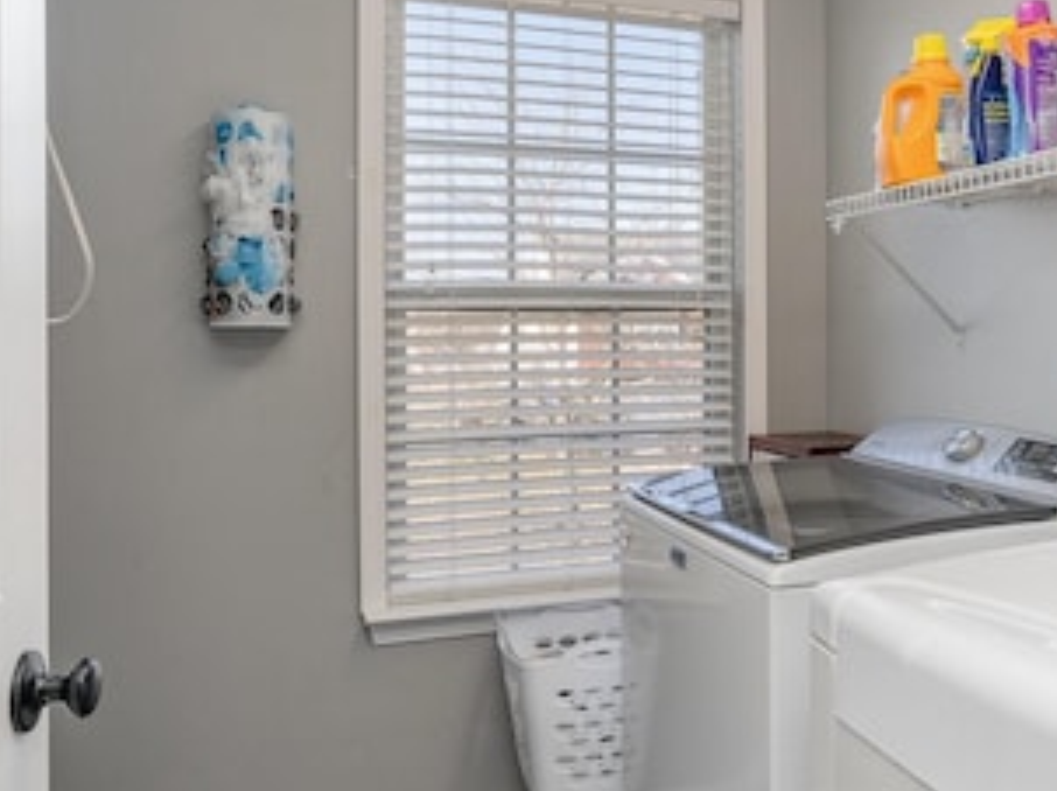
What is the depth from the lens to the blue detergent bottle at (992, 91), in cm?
162.2
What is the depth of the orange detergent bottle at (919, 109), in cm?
179.8
